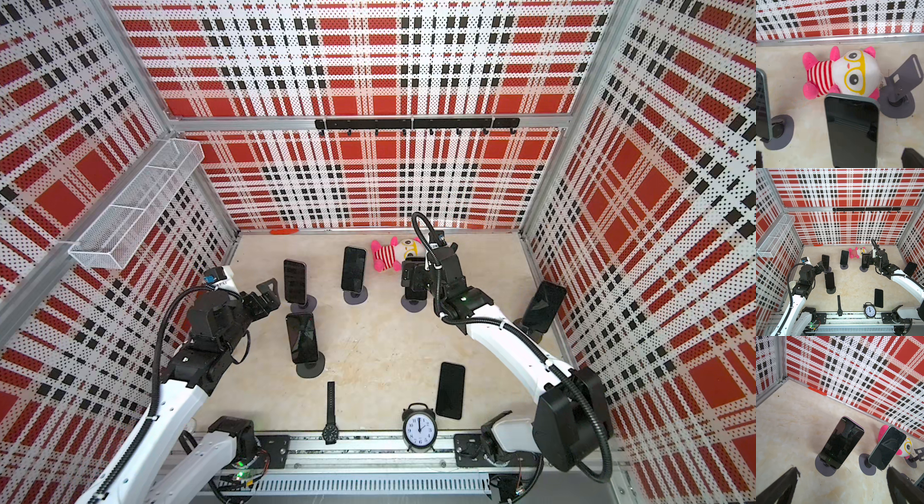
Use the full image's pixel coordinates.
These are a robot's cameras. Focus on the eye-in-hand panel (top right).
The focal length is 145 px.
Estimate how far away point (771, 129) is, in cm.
29.3
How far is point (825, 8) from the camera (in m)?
0.477
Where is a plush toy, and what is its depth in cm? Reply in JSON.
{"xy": [844, 74], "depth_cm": 32.5}
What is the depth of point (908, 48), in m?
0.417
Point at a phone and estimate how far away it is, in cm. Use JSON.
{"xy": [852, 139], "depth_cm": 20.3}
